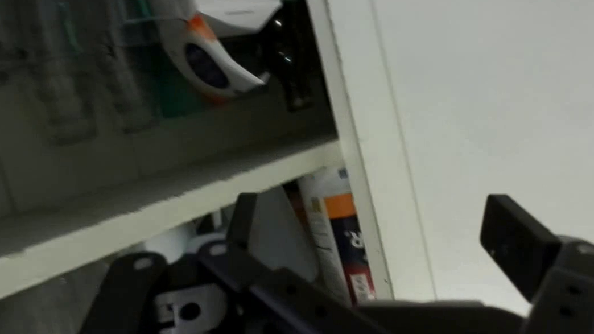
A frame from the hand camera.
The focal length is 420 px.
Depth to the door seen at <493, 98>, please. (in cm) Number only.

35.7

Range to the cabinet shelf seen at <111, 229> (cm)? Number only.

27.3

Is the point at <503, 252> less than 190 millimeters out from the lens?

Yes.

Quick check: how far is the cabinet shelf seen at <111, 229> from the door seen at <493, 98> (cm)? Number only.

31.6

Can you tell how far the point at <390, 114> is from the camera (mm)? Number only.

431

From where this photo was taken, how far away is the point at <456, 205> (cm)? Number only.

40.7

